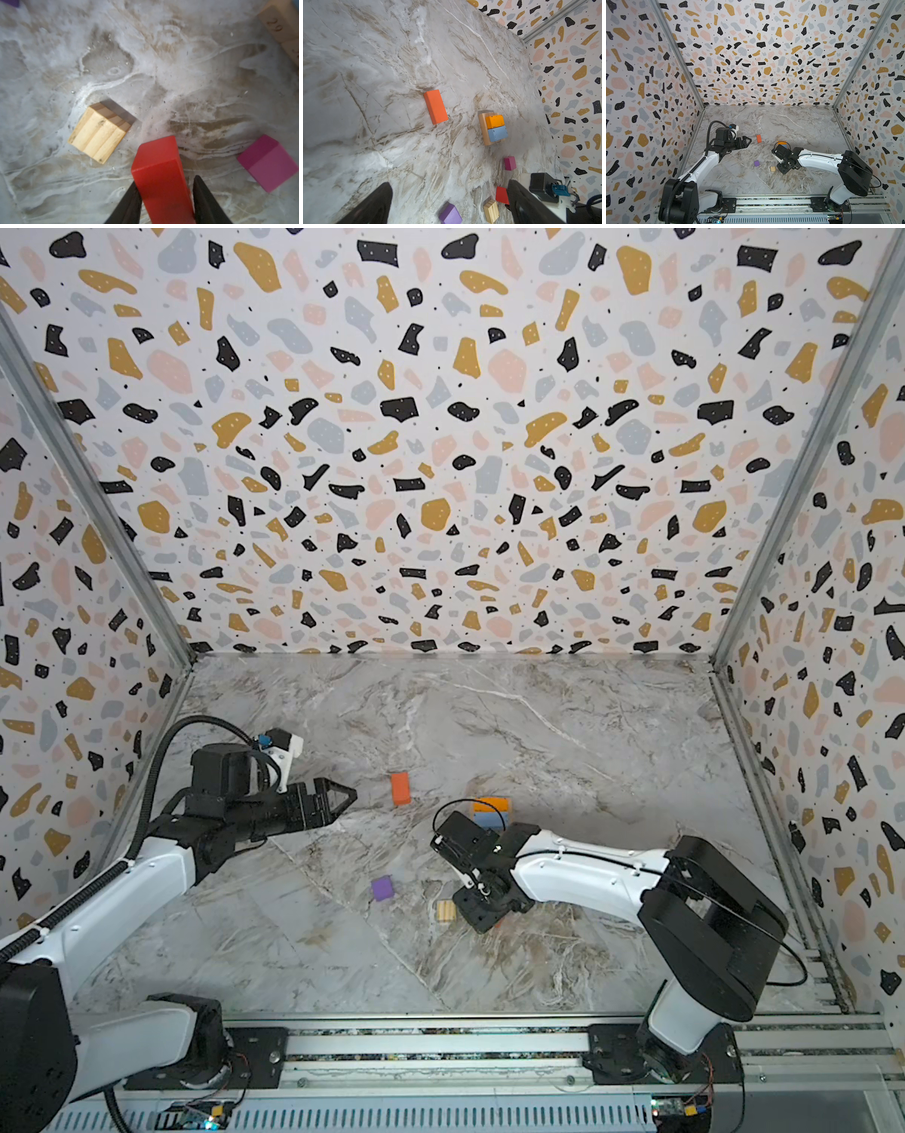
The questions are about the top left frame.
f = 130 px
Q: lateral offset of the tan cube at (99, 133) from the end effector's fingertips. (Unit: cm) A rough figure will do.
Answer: left by 5 centimetres
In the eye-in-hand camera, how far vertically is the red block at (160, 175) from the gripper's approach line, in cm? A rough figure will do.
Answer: up by 2 centimetres
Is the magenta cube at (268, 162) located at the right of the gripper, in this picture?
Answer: yes
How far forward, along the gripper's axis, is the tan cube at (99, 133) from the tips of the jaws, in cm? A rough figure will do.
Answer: approximately 1 centimetre
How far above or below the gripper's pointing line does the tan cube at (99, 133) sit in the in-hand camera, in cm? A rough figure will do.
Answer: up by 4 centimetres
